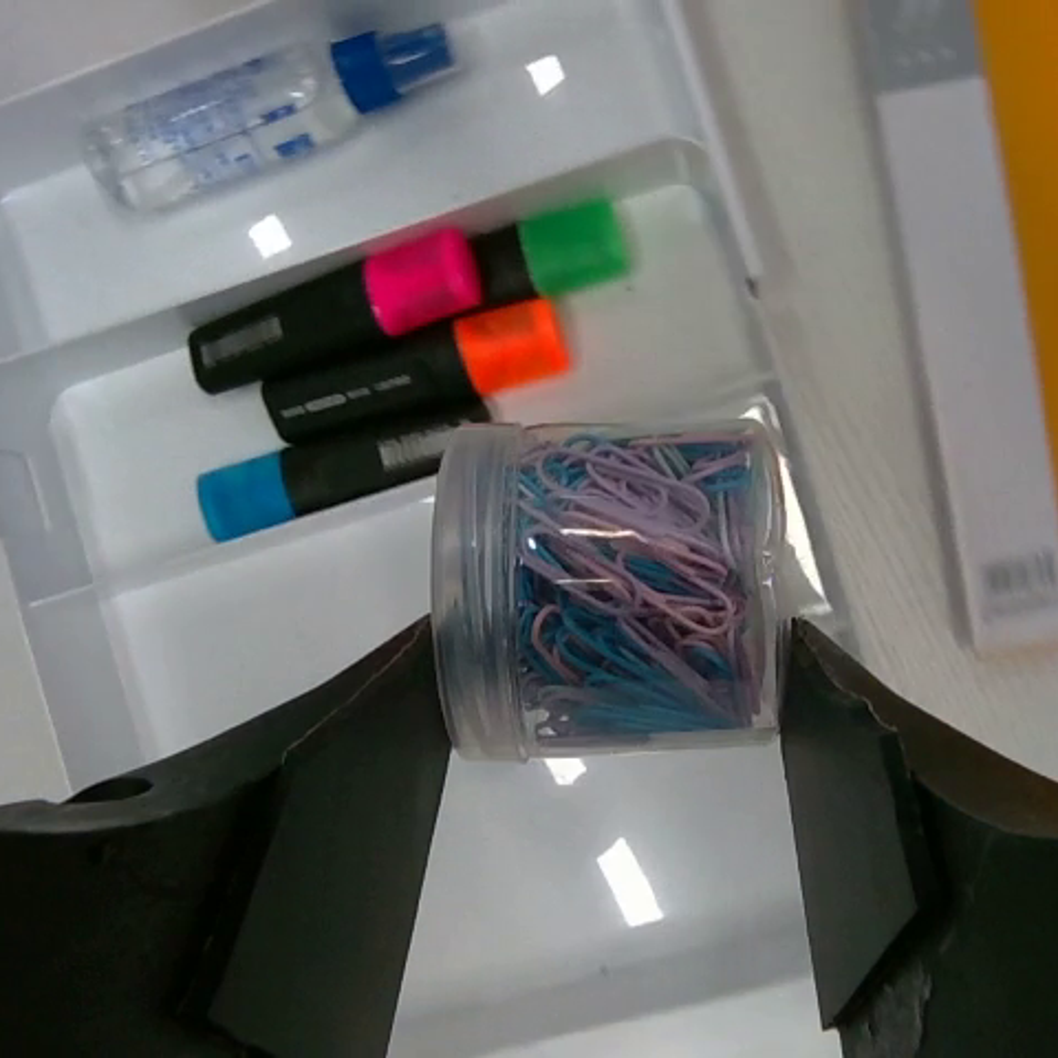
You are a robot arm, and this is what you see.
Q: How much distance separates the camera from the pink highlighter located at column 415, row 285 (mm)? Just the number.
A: 276
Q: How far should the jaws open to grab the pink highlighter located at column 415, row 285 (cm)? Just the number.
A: 2.5
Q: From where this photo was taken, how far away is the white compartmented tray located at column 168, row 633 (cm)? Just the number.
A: 31.7
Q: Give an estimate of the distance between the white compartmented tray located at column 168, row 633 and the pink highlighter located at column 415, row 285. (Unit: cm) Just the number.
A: 16.1
